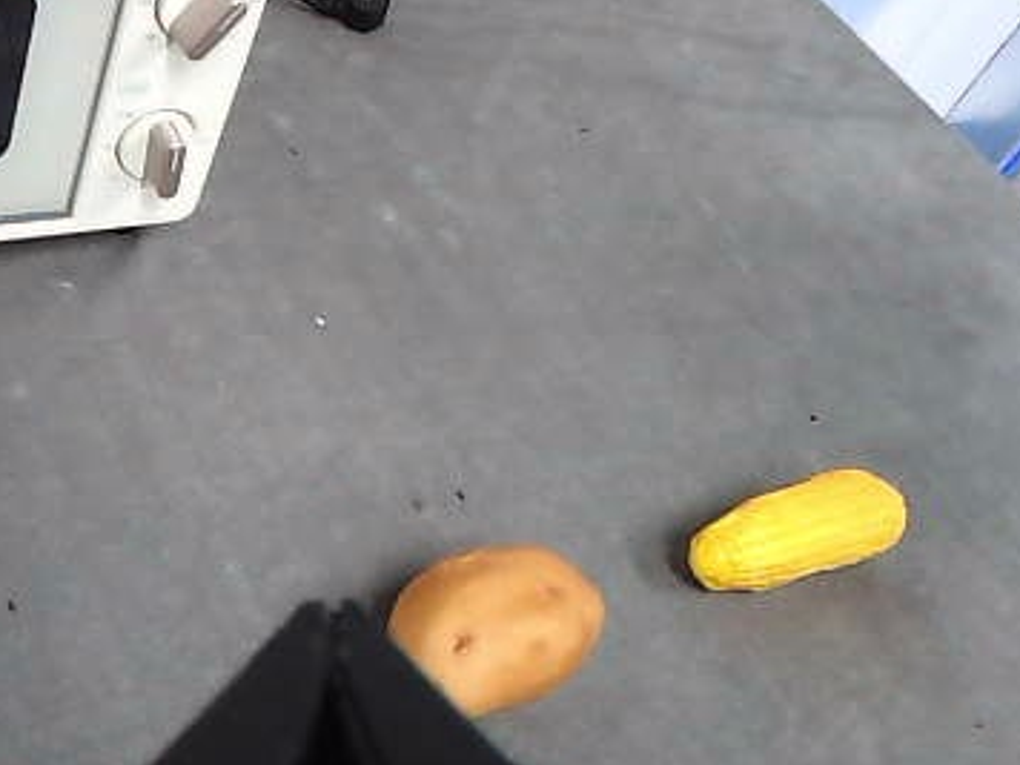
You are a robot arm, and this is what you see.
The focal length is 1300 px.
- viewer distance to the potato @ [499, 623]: 48.9 centimeters
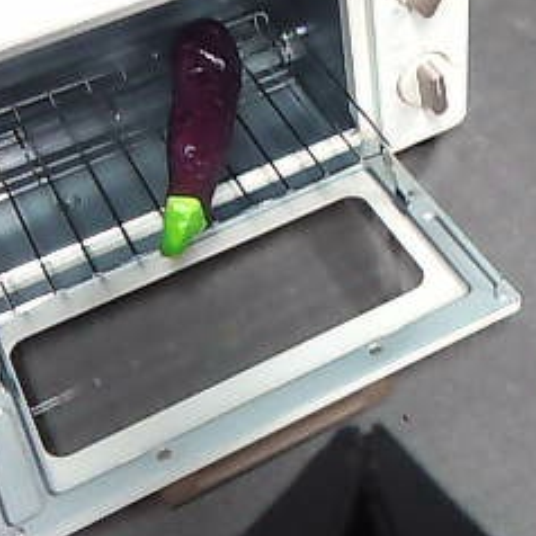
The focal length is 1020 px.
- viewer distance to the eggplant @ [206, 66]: 58.3 centimeters
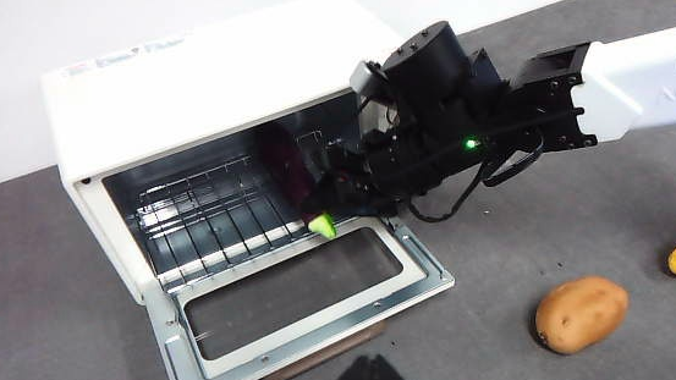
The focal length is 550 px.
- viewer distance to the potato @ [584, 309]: 51.9 centimeters
